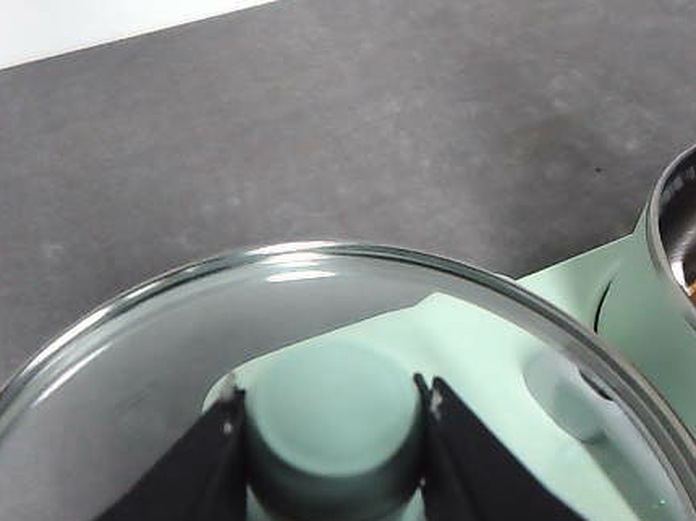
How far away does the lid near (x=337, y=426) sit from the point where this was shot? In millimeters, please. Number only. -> 111
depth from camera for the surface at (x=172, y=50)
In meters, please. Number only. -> 0.592
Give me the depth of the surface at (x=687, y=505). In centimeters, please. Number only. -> 15.2
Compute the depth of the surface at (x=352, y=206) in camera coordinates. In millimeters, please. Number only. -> 494
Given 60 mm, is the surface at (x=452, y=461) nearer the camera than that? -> No.
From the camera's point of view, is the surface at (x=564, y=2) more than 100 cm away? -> No.
